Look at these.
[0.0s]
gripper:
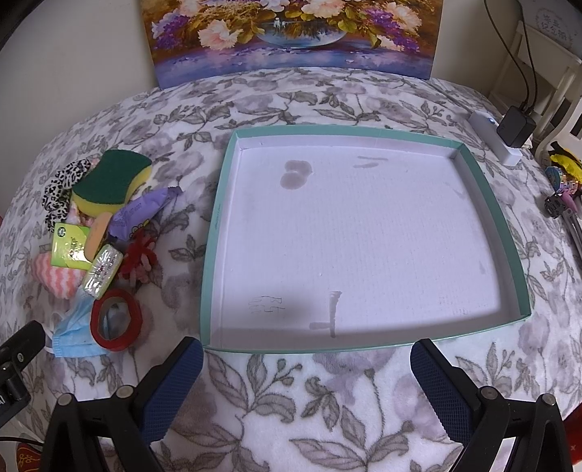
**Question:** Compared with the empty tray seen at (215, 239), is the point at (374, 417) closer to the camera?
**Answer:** yes

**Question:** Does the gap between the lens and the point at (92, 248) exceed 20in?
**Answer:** no

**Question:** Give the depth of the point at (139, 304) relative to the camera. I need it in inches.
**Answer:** about 7.8in

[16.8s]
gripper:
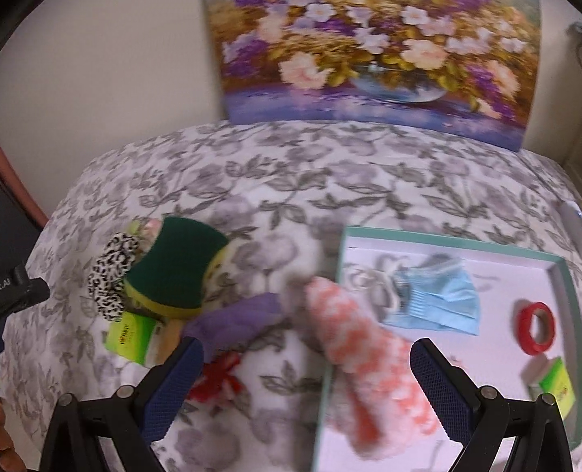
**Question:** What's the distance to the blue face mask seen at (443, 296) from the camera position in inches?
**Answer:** about 6.7in

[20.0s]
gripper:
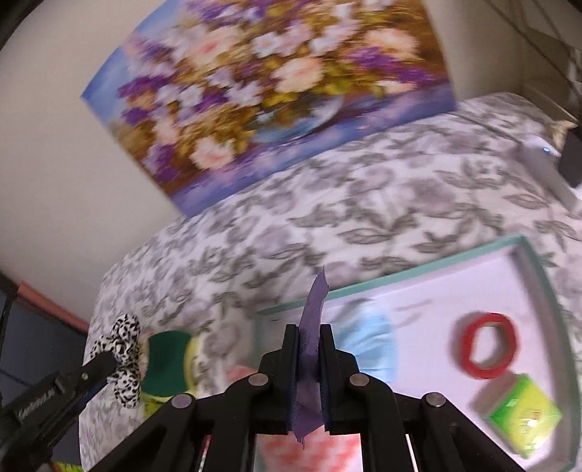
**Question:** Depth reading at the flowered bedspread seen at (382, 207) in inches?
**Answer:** about 11.4in

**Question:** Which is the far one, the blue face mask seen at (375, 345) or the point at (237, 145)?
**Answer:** the point at (237, 145)

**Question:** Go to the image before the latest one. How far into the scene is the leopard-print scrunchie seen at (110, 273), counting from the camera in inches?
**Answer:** about 6.7in

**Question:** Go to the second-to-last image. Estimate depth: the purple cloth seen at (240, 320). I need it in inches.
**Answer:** about 6.7in

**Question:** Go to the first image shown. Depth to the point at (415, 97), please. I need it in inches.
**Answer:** about 13.6in

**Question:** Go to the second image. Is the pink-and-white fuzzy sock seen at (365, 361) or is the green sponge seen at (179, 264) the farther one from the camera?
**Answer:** the green sponge

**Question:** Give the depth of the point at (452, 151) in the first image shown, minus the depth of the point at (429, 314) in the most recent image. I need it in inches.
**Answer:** 2.9in

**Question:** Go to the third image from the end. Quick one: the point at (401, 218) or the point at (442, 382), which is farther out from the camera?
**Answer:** the point at (401, 218)

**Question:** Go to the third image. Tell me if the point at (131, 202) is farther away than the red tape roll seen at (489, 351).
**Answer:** yes

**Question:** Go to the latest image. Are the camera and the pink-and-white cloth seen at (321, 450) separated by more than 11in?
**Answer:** no

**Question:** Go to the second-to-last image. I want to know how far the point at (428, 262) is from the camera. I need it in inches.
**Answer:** about 8.5in

